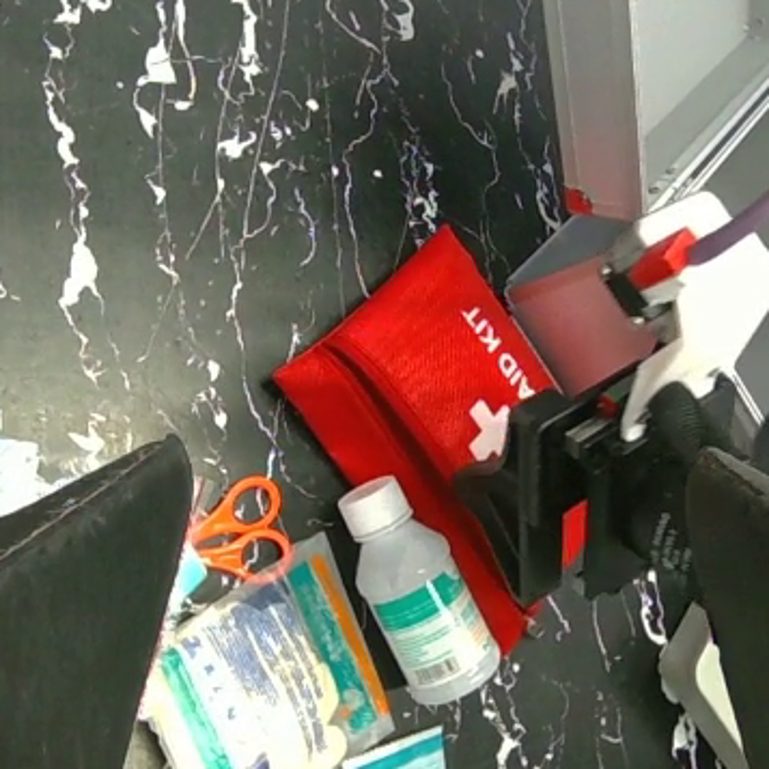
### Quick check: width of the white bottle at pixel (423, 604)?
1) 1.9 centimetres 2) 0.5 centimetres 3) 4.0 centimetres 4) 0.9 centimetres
3

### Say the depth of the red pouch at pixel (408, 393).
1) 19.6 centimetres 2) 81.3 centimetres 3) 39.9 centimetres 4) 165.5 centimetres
3

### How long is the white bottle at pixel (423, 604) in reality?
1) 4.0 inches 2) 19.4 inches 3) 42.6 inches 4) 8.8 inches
1

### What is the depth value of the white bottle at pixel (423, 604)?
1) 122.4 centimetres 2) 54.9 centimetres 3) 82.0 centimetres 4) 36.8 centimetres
4

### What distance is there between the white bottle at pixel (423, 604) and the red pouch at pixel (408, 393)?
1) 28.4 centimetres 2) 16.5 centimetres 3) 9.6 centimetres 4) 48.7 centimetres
3

